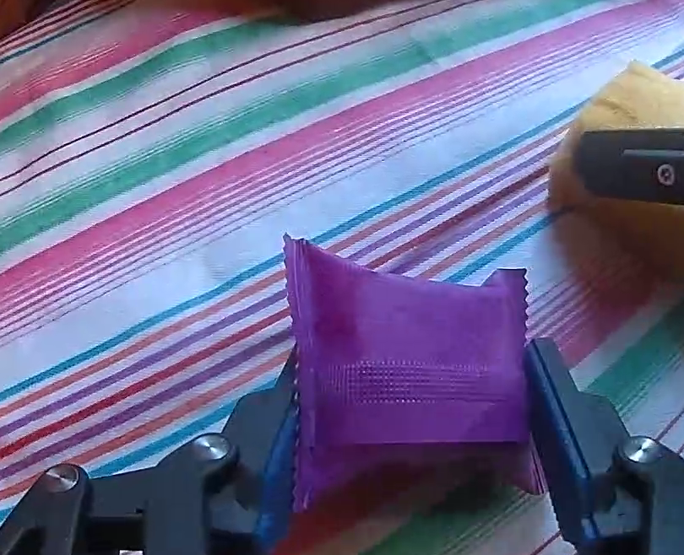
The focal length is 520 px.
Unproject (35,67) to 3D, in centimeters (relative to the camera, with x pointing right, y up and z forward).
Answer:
(-13.2, 8.0, 17.7)

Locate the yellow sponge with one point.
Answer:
(638, 121)

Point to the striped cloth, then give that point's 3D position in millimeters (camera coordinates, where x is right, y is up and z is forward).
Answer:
[181, 171], at (-50, 31, 154)

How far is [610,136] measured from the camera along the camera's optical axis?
118 mm

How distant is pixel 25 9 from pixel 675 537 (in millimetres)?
284

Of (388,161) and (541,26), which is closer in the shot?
(388,161)

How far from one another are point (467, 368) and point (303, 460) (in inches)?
1.44

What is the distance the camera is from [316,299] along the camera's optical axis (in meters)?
0.101

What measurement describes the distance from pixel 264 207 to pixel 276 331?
1.48 inches

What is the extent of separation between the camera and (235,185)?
0.152m

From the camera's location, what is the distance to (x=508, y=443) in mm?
98

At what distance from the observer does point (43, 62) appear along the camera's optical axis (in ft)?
0.586

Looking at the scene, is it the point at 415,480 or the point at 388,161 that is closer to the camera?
the point at 415,480

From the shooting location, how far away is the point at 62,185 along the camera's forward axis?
0.152 metres

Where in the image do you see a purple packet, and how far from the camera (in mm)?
[410, 365], 96 mm

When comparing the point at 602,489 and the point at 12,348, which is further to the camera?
the point at 12,348

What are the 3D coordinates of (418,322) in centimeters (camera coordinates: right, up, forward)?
(1.5, -0.9, 10.0)

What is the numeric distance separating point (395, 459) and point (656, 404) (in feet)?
0.253

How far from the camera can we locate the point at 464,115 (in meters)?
0.165

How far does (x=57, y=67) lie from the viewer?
17.7 cm
